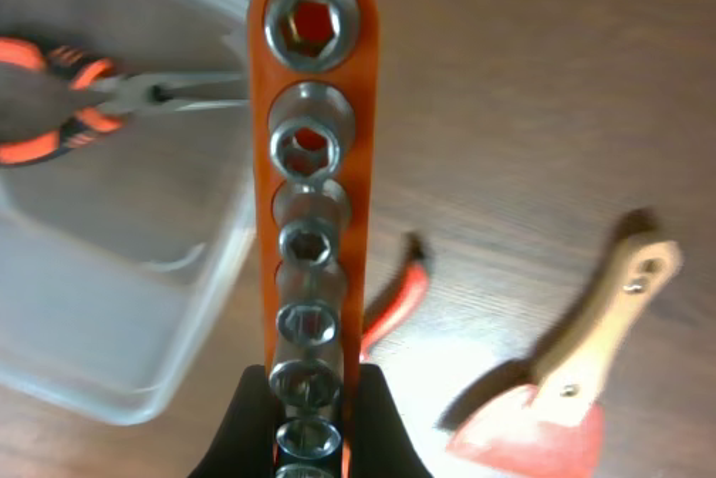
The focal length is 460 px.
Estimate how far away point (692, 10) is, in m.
0.221
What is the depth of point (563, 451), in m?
0.298
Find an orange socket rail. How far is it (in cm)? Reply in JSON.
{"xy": [348, 77], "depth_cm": 5.7}
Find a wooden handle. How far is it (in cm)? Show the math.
Position in the image: (573, 366)
Edges: (541, 417), (662, 240)
Span in the image = sqrt((662 - 541)^2 + (417 - 240)^2) = 214 px
Actual span: about 12.8 cm
Depth = focal length * actual span / span in the image = 460 * 12.8 / 214 = 27.5 cm
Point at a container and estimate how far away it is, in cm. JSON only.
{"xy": [46, 272], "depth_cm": 29.6}
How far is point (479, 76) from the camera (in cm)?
23.8
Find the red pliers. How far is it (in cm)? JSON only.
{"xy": [141, 93], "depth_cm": 24.9}
